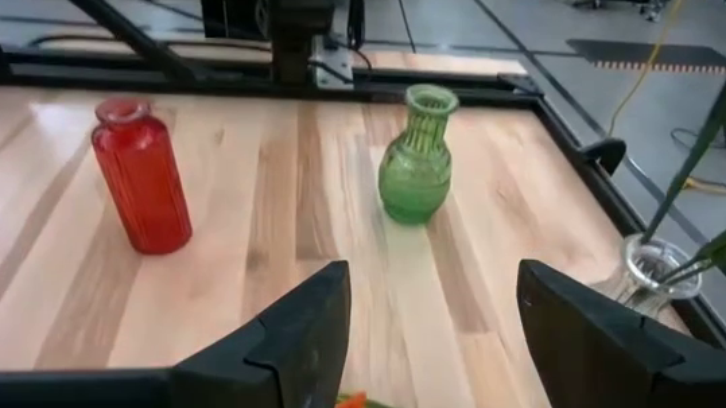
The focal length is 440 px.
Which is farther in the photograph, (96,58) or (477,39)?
(477,39)

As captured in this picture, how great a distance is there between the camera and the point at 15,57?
587 millimetres

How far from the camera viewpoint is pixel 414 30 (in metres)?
3.312

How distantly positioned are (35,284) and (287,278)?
197 millimetres

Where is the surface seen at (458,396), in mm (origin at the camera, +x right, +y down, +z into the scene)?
(72, 144, 319)

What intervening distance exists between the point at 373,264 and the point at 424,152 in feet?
0.376

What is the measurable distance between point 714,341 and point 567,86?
284.5 centimetres

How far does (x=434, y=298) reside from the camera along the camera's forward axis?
1.259ft

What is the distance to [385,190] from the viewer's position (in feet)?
1.410

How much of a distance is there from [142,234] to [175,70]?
283mm

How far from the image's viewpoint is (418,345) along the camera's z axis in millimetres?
348

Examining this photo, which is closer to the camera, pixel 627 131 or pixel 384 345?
pixel 384 345

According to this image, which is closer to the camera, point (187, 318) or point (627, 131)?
point (187, 318)

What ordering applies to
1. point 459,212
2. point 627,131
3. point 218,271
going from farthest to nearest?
point 627,131 > point 459,212 > point 218,271

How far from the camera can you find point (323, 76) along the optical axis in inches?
24.71

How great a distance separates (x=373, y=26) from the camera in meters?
3.296

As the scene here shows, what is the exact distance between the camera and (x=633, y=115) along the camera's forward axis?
8.615 feet

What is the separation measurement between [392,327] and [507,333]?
0.099 metres

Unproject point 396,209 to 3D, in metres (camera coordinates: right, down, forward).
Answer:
(0.035, 0.005, 0.435)

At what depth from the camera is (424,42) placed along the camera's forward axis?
10.358 feet

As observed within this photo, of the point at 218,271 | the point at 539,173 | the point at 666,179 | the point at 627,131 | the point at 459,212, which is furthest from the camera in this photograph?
the point at 627,131

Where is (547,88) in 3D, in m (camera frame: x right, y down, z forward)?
(1.217, -0.764, 2.774)

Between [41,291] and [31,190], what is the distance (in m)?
0.134
